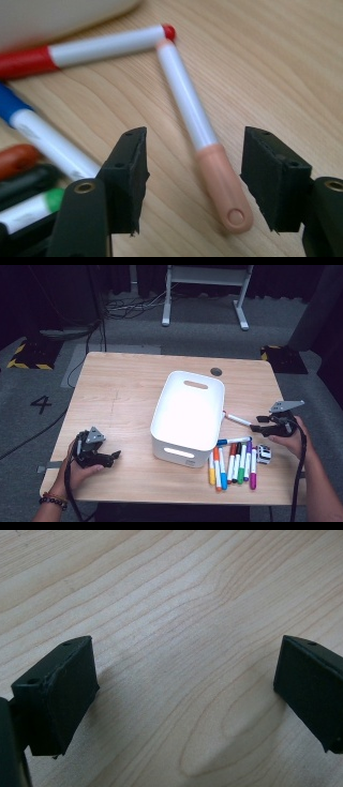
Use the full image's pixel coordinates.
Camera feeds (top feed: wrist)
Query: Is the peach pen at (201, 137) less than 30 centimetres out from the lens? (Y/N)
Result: Y
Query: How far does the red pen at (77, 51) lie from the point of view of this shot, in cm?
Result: 16.4 centimetres
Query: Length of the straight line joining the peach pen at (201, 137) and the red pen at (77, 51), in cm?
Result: 10.6 centimetres
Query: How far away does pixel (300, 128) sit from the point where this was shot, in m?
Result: 0.152 metres
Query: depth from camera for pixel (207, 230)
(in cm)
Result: 12.7 centimetres
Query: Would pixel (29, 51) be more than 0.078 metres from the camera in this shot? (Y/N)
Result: Y
